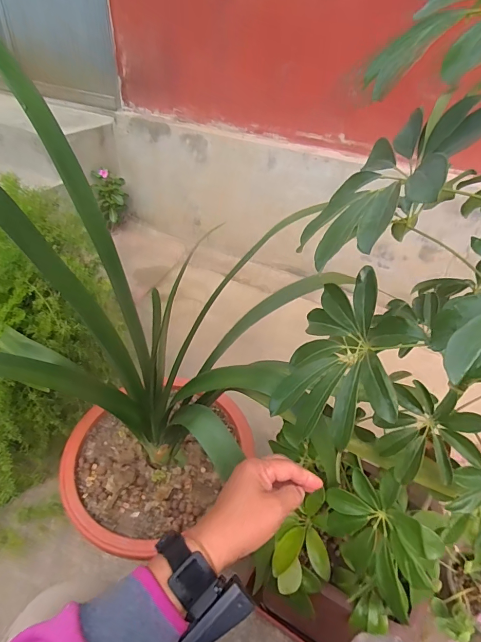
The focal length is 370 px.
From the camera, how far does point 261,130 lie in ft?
4.507

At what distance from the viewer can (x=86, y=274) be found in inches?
36.77

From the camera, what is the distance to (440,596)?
645 mm

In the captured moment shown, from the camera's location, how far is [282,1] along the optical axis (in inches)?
43.99

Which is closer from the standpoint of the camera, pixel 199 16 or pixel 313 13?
pixel 313 13

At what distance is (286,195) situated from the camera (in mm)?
1365

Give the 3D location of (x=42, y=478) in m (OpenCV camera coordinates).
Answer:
(-0.465, 0.371, 0.881)

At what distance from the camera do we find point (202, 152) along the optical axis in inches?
56.56

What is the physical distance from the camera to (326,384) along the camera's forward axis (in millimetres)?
364

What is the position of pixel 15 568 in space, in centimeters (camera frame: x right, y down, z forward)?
(-46.1, 50.7, 76.8)

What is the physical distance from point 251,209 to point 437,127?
1194 millimetres

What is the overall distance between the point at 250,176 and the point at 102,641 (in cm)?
136.7

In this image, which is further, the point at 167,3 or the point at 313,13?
the point at 167,3

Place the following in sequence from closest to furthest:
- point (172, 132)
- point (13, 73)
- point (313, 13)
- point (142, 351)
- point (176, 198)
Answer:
point (13, 73), point (142, 351), point (313, 13), point (172, 132), point (176, 198)

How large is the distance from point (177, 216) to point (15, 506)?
1183mm

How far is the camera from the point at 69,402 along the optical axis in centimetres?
85.8

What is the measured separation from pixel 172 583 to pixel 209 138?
4.593 feet

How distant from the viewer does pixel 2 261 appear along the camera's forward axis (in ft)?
2.757

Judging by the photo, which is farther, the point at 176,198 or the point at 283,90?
the point at 176,198

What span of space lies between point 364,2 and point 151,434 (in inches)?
51.11

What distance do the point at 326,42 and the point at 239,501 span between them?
1325 millimetres

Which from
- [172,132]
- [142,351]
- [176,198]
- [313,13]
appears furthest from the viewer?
[176,198]

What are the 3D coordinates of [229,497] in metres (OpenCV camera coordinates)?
(-0.010, 0.172, 0.365)
